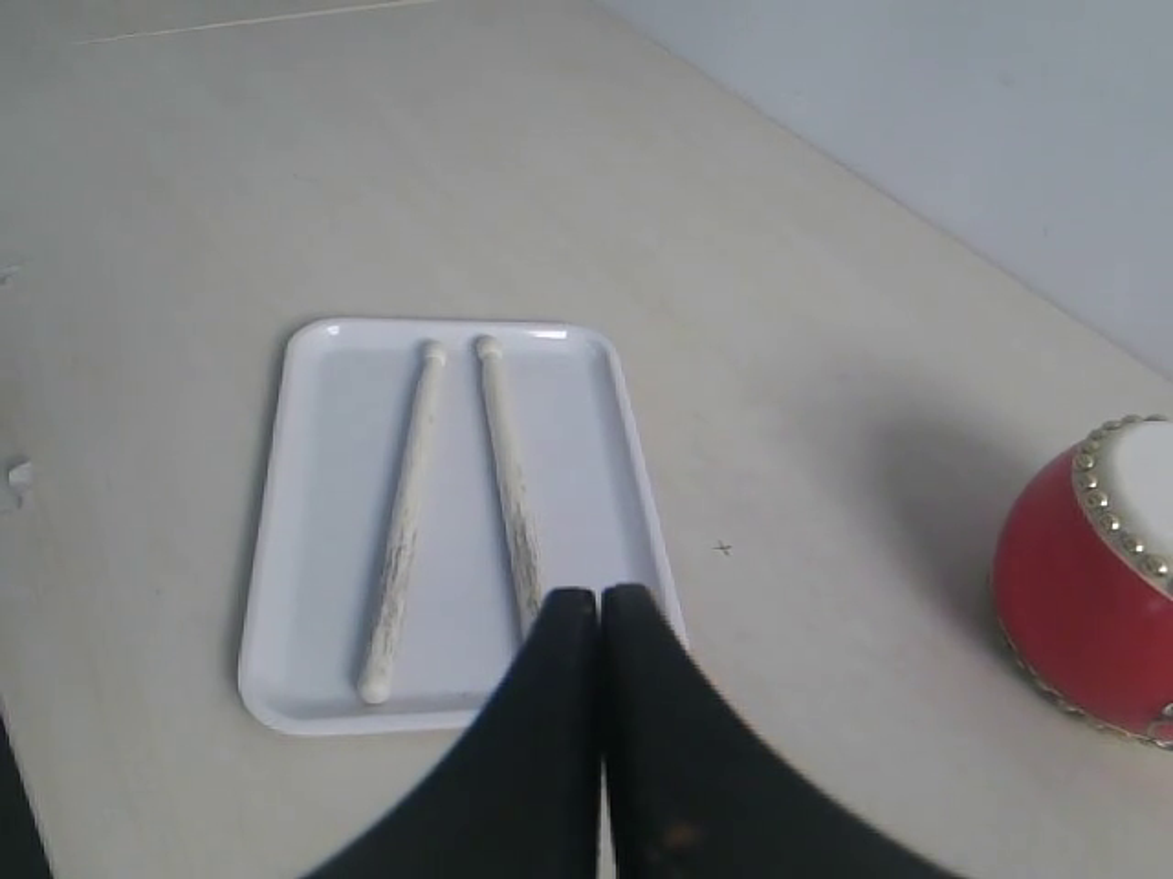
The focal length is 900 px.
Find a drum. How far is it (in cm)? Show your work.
Location: (1087, 586)
Endpoints: (1082, 440), (1082, 716)
Size in pixels = 716 - 440 = 276 px
Real size ≈ 12.5 cm
Depth = focal length * real size / size in pixels = 900 * 12.5 / 276 = 40.8 cm
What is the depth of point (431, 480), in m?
0.473
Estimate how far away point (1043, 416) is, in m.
0.586
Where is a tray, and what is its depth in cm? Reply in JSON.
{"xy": [332, 423], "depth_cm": 49.1}
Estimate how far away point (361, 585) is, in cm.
42.2
